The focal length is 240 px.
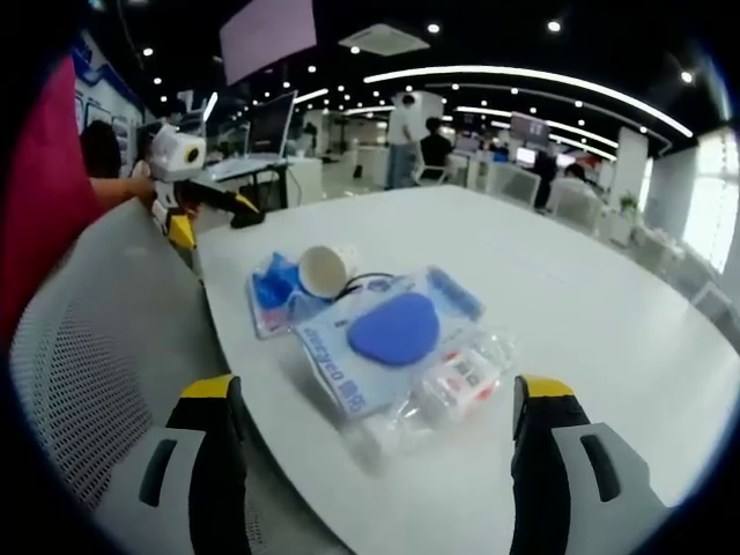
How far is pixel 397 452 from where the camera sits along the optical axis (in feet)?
0.536

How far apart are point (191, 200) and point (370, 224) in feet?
1.365

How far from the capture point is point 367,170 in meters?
4.701

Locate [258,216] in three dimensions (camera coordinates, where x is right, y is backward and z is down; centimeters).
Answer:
(-31.2, -59.3, -15.1)

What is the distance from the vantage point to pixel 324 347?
219 mm

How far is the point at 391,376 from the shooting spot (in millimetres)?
221

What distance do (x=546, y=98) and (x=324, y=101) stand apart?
192.42 inches

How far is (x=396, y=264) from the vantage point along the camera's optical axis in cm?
43.8

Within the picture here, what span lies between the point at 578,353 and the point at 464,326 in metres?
0.192

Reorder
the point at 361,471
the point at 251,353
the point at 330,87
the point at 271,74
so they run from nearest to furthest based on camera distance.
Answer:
1. the point at 361,471
2. the point at 251,353
3. the point at 271,74
4. the point at 330,87

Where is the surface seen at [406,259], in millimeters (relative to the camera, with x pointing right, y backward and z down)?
(59, -457, -25)

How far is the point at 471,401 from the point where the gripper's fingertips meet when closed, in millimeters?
91

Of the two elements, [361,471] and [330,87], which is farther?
[330,87]

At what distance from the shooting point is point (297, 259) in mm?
436

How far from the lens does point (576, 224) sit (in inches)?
61.20

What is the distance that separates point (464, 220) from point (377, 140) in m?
4.993

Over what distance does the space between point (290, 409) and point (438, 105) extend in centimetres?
593.3

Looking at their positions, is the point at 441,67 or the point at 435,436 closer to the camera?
the point at 435,436

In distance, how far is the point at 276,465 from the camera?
0.145 meters

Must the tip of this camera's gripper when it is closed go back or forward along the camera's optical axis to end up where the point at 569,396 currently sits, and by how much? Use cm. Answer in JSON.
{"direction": "back", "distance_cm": 6.2}

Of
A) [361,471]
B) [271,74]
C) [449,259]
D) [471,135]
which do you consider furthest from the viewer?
[271,74]

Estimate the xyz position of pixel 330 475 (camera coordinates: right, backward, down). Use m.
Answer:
(-0.035, -0.142, 0.159)

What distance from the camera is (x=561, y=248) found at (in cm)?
58.7

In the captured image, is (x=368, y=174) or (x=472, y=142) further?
(x=368, y=174)

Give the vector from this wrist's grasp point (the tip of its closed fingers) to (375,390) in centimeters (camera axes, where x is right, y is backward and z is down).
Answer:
(-1.1, -7.8, 5.1)

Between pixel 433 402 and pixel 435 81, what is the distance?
6074mm

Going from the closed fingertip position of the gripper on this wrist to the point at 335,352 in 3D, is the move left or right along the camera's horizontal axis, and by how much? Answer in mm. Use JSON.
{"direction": "left", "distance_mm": 48}
